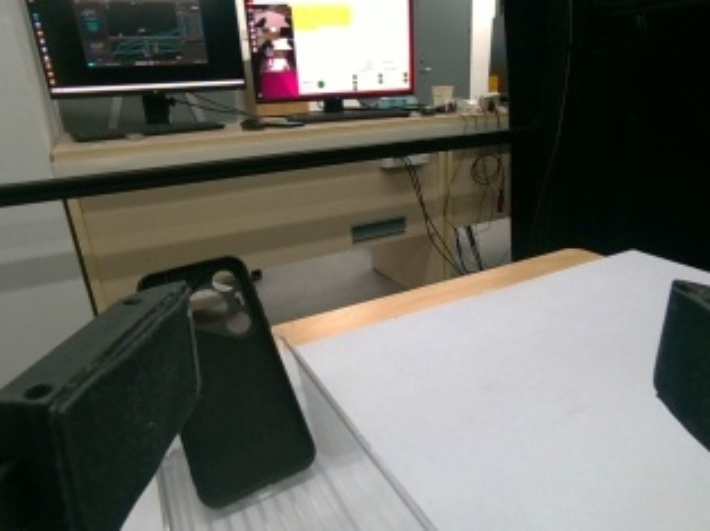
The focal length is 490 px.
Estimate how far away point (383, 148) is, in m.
1.26
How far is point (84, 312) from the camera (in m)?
1.33
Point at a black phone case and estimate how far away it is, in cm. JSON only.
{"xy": [245, 434], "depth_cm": 32.4}
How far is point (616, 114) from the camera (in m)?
1.34
